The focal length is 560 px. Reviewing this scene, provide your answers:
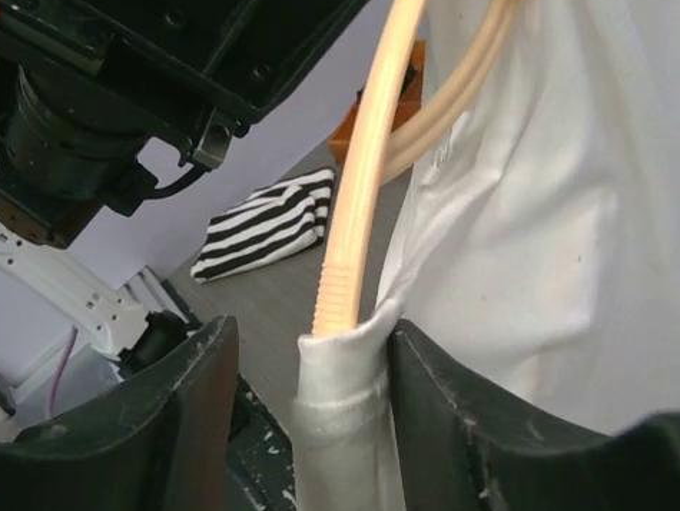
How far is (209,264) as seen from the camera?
85.3cm

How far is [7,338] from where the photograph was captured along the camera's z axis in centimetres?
85.2

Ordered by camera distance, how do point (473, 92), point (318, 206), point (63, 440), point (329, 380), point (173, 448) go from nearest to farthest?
point (63, 440)
point (173, 448)
point (329, 380)
point (473, 92)
point (318, 206)

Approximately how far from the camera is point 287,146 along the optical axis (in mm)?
992

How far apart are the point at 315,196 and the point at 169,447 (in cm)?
77.8

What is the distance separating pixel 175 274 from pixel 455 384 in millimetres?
861

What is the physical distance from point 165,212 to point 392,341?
0.85m

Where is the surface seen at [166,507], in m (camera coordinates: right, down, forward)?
(-0.026, 0.038, 0.082)

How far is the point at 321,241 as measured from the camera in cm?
80.3

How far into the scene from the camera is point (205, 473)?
0.11 metres

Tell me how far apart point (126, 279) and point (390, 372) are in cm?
88.7

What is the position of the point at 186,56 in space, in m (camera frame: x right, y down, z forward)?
(-0.045, -0.059, 0.164)

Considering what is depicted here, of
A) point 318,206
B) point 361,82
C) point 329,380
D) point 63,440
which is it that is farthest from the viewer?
point 361,82

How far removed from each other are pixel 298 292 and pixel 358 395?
639 millimetres

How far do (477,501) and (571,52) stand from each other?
5.31 inches

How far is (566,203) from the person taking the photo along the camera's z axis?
0.17 metres

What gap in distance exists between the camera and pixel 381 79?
13.1 cm

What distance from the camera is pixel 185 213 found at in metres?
0.94

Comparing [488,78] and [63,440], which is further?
[488,78]

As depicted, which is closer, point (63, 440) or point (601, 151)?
point (63, 440)

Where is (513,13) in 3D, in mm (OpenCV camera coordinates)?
(46, -65, 152)

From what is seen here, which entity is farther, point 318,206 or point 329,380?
point 318,206

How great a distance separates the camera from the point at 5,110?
246 mm
